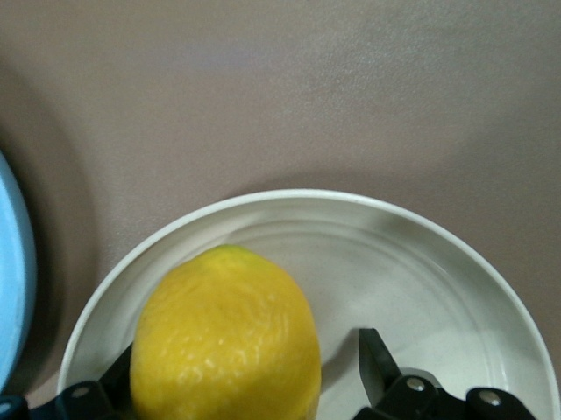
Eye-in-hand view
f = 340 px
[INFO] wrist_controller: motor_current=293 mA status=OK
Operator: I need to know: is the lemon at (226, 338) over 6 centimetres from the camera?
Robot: yes
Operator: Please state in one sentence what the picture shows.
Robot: A yellow lemon is on a pale round plate between the black jaws of a gripper, with part of a light blue object visible at the left edge of a brownish-grey surface.
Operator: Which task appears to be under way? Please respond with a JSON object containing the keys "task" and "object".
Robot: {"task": "picking up or placing an item on a plate", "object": "lemon"}
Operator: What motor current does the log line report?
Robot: The reported motor current is 293 mA.
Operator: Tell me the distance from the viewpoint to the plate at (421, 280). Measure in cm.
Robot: 13.3
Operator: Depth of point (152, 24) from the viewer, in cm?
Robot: 13.8
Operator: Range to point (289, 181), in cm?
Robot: 14.2
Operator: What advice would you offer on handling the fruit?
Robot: Grip it gently but securely around its sides so that it is neither bruised nor allowed to roll away.
